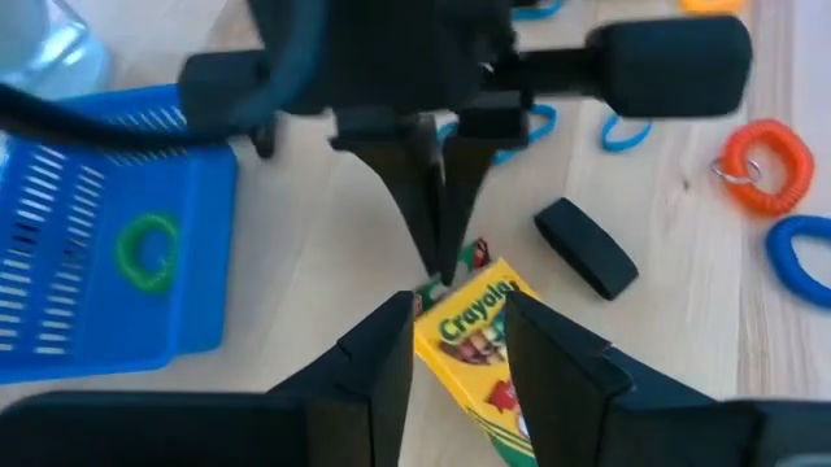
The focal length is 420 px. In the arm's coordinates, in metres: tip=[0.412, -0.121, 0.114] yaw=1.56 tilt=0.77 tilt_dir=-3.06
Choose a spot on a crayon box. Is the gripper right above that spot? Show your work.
Crayon box: pixel (474, 357)
Spot straight below the gripper: (458, 350)
Gap right in the picture ≈ 0.006 m
Gap up in the picture ≈ -0.002 m
Picture right, in the arm's axes = (cos(yaw), sin(yaw)) = (cos(1.56), sin(1.56)) = (0.011, 1.000)
Picture up, in the arm's axes = (-sin(yaw), cos(yaw)) = (-1.000, 0.011)
Move = gap right * picture right + gap up * picture up = 0.006 * (0.011, 1.000) + (-0.002) * (-1.000, 0.011) = (0.002, 0.006) m
Target = tip + move = (0.412, -0.121) + (0.002, 0.006) = (0.414, -0.115) m
Distance to move = sqrt(0.002^2 + 0.006^2) = 0.006 m
Lined up (within 0.02 m)? 0.006 < 0.02, so yes
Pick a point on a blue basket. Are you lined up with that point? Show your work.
Blue basket: pixel (117, 247)
Spot straight below the gripper: (458, 350)
Gap right in the picture ≈ -0.202 m
Gap up in the picture ≈ 0.069 m
Picture right, in the arm's axes = (cos(yaw), sin(yaw)) = (cos(1.56), sin(1.56)) = (0.011, 1.000)
Picture up, in the arm's axes = (-sin(yaw), cos(yaw)) = (-1.000, 0.011)
Move = gap right * picture right + gap up * picture up = -0.202 * (0.011, 1.000) + 0.069 * (-1.000, 0.011) = (-0.071, -0.201) m
Target = tip + move = (0.412, -0.121) + (-0.071, -0.201) = (0.341, -0.322) m
Distance to move = sqrt((-0.071)^2 + (-0.201)^2) = 0.213 m
Lined up (within 0.02 m)? 0.213 >= 0.02, so no
